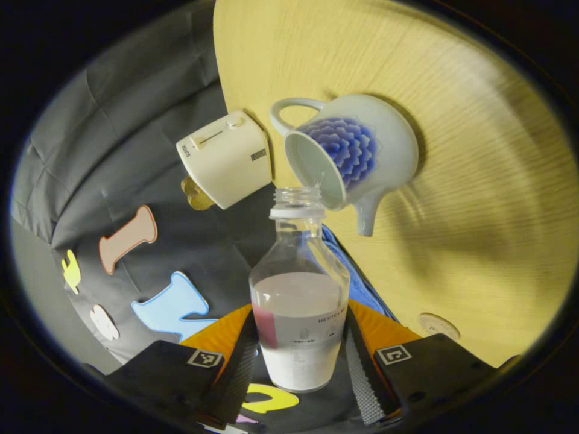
[request] Is pixel (301,267) nearer the camera than pixel (357,306), or is it the reverse? Reply in plain English.
[reply] That's pixel (301,267).
[request] Please compare pixel (226,210) and pixel (312,232) and say which is nearer to the camera. Reply in plain English.
[reply] Pixel (312,232) is nearer the lens.
[request] Tell me: pixel (419,188) or pixel (256,275), which is nearer the camera? Reply in plain English.
[reply] pixel (256,275)
